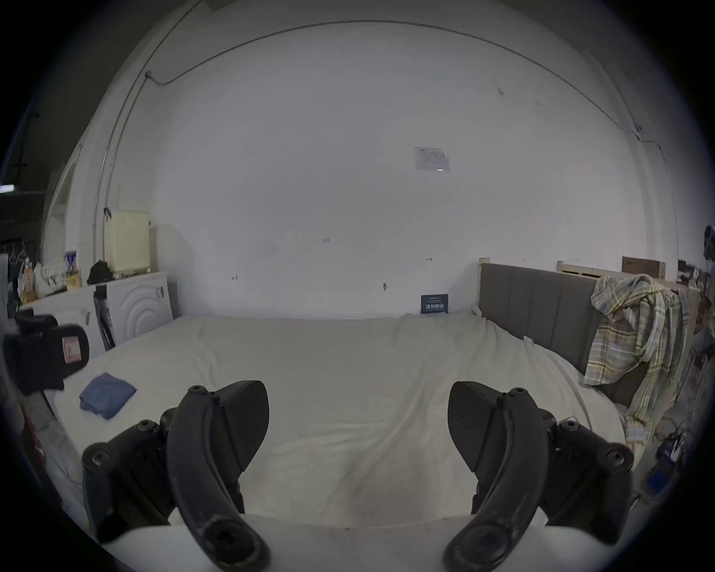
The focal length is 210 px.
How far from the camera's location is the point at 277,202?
1.190 metres

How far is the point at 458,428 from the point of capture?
8.5 centimetres

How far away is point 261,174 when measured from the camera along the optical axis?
1162mm

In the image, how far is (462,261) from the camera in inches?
47.57

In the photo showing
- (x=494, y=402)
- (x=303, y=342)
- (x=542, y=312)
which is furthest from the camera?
(x=303, y=342)

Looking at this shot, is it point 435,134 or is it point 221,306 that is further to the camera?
point 221,306

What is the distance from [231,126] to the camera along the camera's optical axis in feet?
3.591

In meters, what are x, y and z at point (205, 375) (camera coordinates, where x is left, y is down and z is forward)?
(0.509, 0.301, 0.550)

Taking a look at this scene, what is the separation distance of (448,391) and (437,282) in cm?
84.2

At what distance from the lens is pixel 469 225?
117.2 centimetres

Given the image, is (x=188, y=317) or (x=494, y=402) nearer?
(x=494, y=402)

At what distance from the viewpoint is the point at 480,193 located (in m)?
1.135

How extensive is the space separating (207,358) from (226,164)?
1290 millimetres

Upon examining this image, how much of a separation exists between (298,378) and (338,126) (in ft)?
4.577

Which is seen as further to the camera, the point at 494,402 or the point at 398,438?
the point at 398,438

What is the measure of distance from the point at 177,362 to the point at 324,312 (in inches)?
33.76

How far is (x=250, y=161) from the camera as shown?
1147 mm

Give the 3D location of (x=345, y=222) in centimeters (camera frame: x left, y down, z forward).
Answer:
(7.0, -37.2, 120.0)

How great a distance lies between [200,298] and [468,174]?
206.9 centimetres

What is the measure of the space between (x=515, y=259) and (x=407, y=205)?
85.0 centimetres

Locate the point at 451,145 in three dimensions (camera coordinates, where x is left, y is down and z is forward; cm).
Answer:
(-60.9, -91.2, 109.1)

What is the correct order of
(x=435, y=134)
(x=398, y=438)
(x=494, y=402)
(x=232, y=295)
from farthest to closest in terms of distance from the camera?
(x=232, y=295)
(x=435, y=134)
(x=398, y=438)
(x=494, y=402)

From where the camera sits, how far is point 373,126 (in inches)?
42.97
